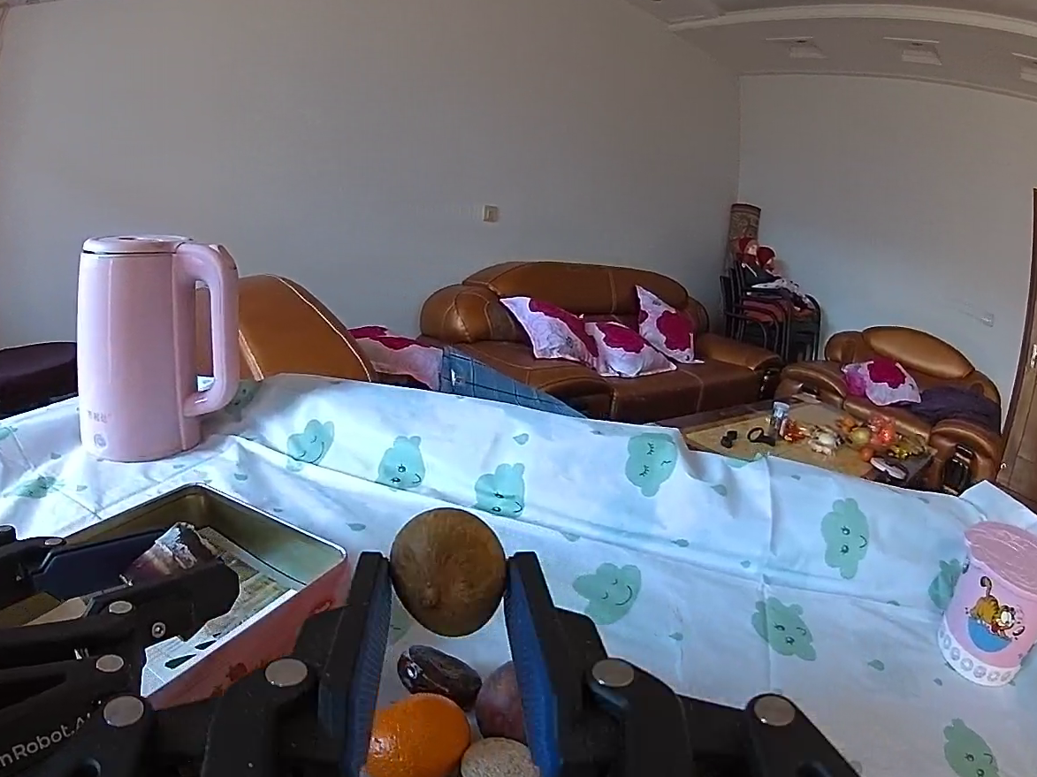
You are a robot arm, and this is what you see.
> If a camera's view just spans the pink kettle, would the small green-brown round fruit at pixel column 447, row 559 at that same distance fit inside it too?
A: yes
B: no
A
> To move the view from the small green-brown round fruit at pixel column 447, row 559 over to the pink kettle, should the camera pan left or right?
A: right
B: left
B
> At the same range, which of the pink kettle or the small green-brown round fruit at pixel column 447, row 559 would return more points to a depth camera?
A: the pink kettle
B: the small green-brown round fruit
A
> Relative to the pink kettle, is steering to the right a move toward or away from it?
A: toward
B: away from
B
> Would the small orange fruit at pixel column 418, row 742 have a smaller row number than the small green-brown round fruit at pixel column 447, row 559 in an image array where row 0 is the top?
A: no
B: yes
A
